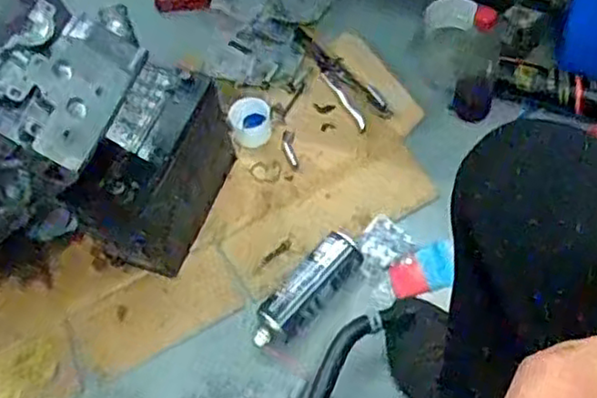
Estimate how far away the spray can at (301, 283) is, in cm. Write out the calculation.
Opposite edges: (354, 240), (254, 344)
True span parallel to the image plane ~ 20.1 cm
Apparent span = sqrt((354 - 254)**2 + (344 - 240)**2) = 144 px
Focal length ~ 680 px
Depth = focal length * true span / apparent span = 680 * 20.1 / 144 = 94.9 cm
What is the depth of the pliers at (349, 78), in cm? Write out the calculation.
Opposite edges: (294, 32), (391, 117)
True span parallel to the image plane ~ 22.6 cm
Apparent span = sqrt((391 - 294)**2 + (117 - 32)**2) = 129 px
Depth = focal length * true span / apparent span = 680 * 22.6 / 129 = 119.1 cm
